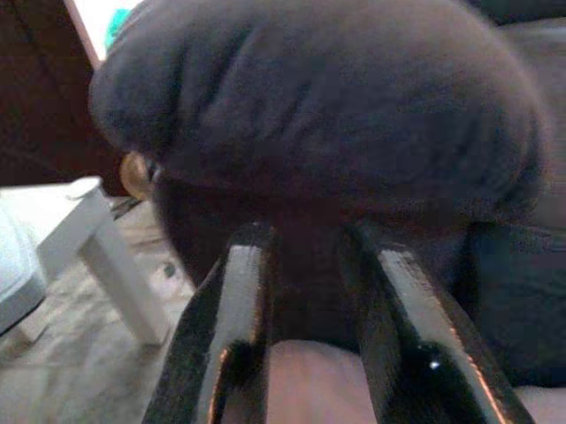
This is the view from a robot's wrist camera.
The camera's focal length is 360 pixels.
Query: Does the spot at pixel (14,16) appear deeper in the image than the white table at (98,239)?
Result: Yes
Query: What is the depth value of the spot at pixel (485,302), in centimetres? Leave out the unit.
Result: 27.3
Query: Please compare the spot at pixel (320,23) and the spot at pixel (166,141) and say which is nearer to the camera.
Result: spot at pixel (320,23)
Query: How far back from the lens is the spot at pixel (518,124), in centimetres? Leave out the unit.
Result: 17.6
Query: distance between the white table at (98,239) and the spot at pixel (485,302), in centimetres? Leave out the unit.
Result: 52.5
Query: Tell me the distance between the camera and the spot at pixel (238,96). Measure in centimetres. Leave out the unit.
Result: 16.9
